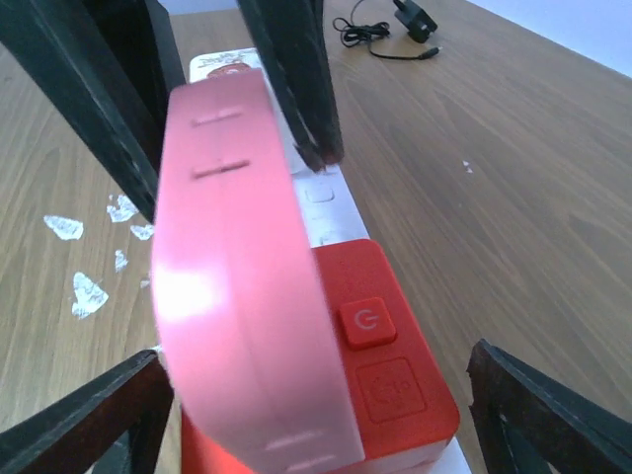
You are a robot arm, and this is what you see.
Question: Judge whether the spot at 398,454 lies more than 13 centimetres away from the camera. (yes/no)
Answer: No.

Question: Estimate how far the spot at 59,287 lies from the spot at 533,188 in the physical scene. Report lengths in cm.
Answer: ~31.7 centimetres.

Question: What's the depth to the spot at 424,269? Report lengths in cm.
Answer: ~22.7 centimetres.

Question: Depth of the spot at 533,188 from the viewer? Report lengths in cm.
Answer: ~28.0 centimetres.

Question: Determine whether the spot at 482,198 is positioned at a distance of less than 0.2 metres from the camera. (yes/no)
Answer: No.

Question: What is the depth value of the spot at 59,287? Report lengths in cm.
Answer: ~21.6 centimetres.

